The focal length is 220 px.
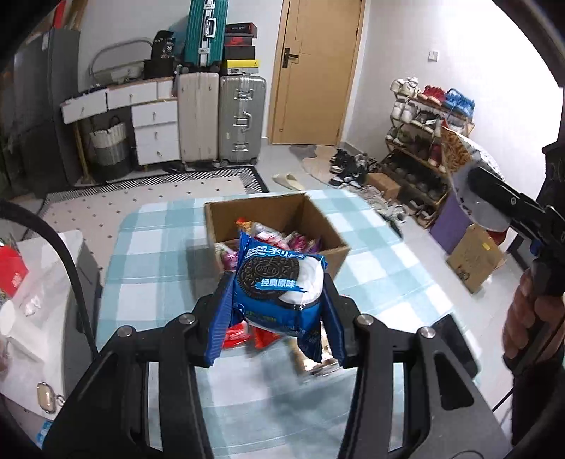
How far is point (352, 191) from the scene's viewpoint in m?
1.523

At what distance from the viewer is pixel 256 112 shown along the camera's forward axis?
1.506 m

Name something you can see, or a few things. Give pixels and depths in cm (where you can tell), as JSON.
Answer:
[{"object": "blue Oreo pack", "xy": [279, 282], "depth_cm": 10.0}, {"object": "black phone", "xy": [456, 339]}, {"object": "open cardboard box", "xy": [311, 212], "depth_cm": 43.5}]

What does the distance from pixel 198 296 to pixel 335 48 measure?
8.425 ft

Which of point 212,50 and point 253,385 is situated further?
point 212,50

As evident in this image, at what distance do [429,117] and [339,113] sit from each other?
50.19 inches

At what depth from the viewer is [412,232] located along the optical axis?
4.371 ft

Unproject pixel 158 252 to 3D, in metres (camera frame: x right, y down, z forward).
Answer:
(-0.247, 0.065, 0.403)

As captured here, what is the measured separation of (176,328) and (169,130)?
5.461 ft

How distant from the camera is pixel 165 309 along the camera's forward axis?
31.2cm

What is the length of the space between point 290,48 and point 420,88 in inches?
50.38

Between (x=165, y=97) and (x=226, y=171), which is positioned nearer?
(x=165, y=97)

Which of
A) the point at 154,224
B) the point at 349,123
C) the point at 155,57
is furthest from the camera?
the point at 349,123

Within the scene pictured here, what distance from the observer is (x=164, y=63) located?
1064mm

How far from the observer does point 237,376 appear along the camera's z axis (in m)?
0.248

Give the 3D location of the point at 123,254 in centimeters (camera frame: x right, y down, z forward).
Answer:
(-33.0, 6.9, 38.2)

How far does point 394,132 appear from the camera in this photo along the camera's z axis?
150.9 cm

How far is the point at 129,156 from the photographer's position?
1441 mm
